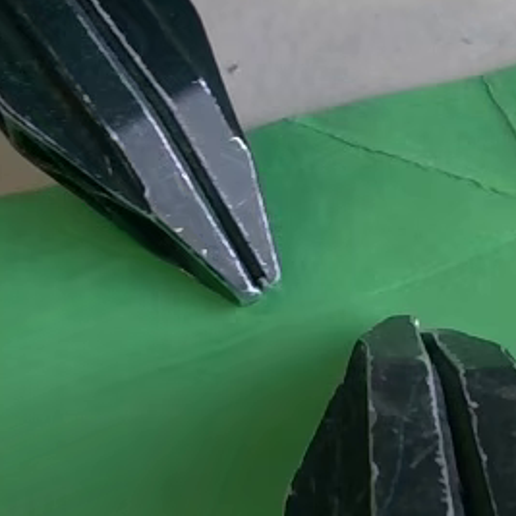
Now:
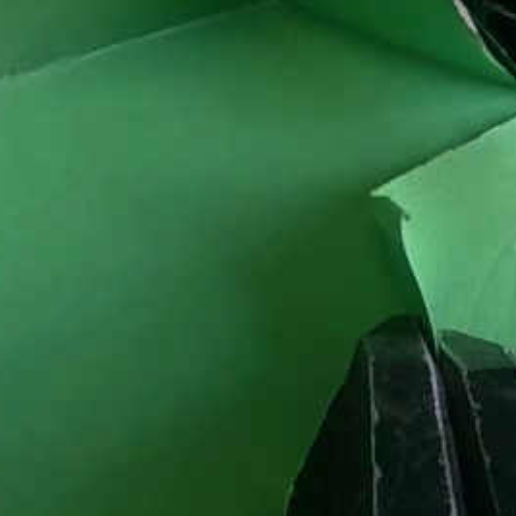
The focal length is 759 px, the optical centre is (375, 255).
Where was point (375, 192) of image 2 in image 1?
out of view
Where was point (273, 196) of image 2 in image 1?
out of view
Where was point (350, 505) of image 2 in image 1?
on the gripper
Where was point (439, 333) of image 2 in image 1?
on the gripper
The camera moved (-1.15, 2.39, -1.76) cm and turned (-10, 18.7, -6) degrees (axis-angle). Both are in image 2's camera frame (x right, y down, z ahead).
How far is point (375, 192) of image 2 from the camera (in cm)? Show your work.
Match in image 1: out of view, so can't triangulate
Depth ~ 11.1 cm
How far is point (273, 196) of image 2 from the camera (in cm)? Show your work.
Match in image 1: out of view, so can't triangulate
Depth ~ 10.9 cm
